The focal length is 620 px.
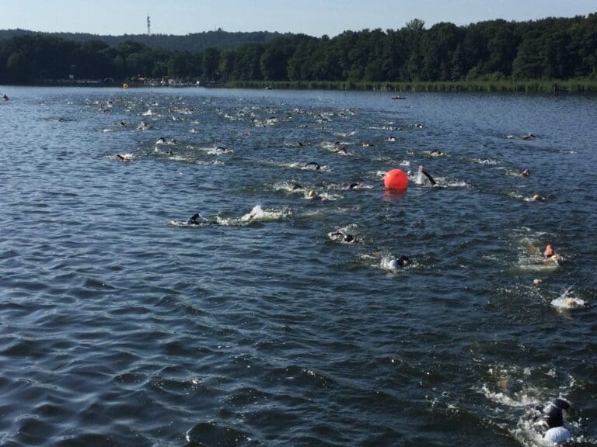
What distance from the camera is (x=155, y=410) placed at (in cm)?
958

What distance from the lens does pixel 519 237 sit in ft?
63.2

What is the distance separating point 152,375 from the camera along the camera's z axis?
10.6 meters

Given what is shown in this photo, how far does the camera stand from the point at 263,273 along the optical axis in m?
15.7

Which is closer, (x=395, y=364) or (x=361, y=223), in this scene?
(x=395, y=364)

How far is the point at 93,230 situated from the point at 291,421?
12225mm

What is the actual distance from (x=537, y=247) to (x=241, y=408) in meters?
11.9

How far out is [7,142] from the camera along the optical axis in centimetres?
4175

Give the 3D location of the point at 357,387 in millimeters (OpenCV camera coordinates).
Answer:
(987, 2765, 10391)

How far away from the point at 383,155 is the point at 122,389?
2823 cm

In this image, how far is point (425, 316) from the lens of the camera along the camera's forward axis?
1330 centimetres

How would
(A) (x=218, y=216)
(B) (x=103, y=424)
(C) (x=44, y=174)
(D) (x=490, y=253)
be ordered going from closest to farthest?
(B) (x=103, y=424), (D) (x=490, y=253), (A) (x=218, y=216), (C) (x=44, y=174)

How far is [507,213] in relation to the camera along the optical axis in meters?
22.3

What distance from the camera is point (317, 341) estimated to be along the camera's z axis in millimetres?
12008

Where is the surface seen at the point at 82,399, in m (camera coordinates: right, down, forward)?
(-3.45, 2.81, 9.85)

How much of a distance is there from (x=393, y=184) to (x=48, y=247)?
47.0 ft

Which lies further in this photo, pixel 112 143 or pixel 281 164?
pixel 112 143

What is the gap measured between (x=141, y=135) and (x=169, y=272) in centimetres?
3223

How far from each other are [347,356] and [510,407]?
116 inches

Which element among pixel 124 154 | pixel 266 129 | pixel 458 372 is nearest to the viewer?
pixel 458 372

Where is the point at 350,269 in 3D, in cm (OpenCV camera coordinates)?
(136, 122, 1623)

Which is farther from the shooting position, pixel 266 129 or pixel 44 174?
pixel 266 129

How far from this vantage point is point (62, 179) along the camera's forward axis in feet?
92.1
